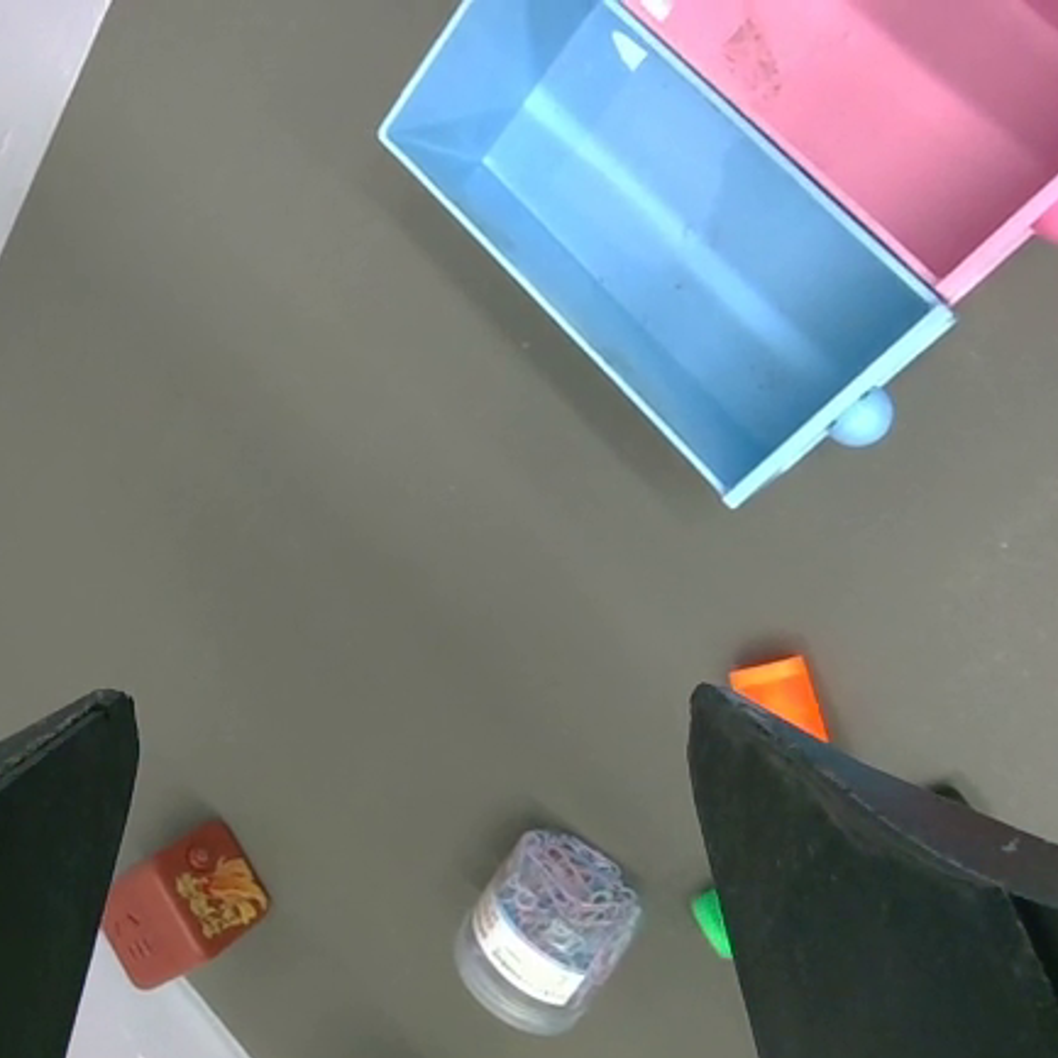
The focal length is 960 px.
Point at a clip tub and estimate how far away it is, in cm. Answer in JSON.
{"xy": [548, 924], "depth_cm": 36.2}
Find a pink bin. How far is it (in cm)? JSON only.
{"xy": [929, 98], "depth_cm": 29.4}
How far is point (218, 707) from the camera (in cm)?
48.3
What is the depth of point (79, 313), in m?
0.477
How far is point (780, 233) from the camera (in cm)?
32.0
